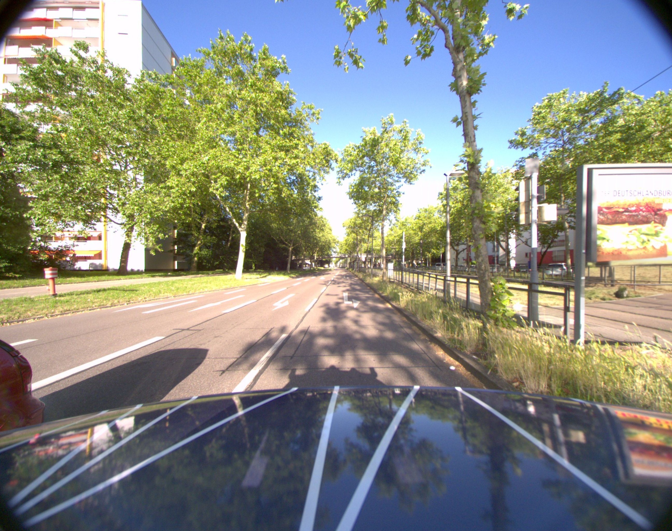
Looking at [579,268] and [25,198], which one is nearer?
[579,268]

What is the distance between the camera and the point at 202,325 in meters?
7.18

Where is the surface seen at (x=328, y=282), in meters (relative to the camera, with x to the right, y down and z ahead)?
(-0.88, 1.42, 23.42)

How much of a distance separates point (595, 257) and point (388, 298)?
7.42m

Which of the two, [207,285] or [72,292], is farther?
[207,285]

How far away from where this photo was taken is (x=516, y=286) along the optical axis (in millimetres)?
15549

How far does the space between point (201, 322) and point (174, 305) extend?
4763 millimetres

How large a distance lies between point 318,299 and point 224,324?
520 centimetres

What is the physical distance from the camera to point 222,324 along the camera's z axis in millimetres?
7295

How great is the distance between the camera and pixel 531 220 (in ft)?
18.4

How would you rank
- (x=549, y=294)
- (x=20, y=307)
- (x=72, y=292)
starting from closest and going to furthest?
(x=549, y=294) < (x=20, y=307) < (x=72, y=292)

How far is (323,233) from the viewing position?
50760mm

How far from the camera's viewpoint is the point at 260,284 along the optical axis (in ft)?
72.4

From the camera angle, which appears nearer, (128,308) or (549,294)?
(549,294)

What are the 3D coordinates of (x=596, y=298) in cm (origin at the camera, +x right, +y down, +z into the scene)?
(345, 40, 314)

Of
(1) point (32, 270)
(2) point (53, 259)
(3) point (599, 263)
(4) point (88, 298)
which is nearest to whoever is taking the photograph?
(3) point (599, 263)

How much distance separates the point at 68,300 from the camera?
398 inches

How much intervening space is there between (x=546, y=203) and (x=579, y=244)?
274 cm

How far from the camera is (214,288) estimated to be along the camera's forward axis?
674 inches

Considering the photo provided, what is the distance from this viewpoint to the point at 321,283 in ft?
72.9

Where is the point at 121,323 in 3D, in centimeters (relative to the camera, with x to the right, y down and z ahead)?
(-695, 179, 762)

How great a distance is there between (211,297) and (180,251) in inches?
1077

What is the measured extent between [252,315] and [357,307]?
12.9 feet
